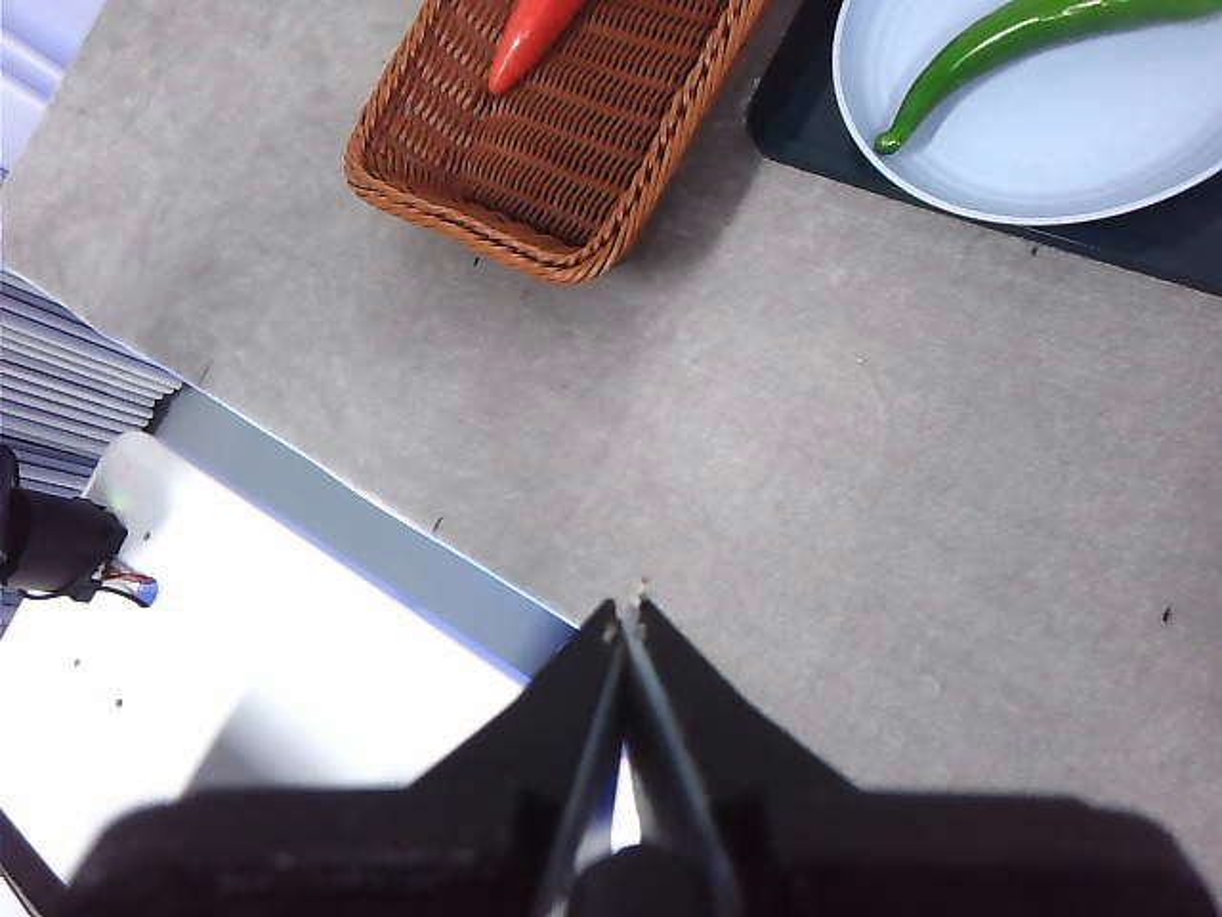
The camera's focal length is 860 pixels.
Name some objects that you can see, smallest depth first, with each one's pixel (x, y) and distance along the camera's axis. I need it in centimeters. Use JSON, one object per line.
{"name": "light blue plate", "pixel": [1100, 127], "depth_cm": 38.3}
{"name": "black tray", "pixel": [795, 119], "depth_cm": 44.6}
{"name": "brown wicker basket", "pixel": [556, 176], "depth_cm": 48.5}

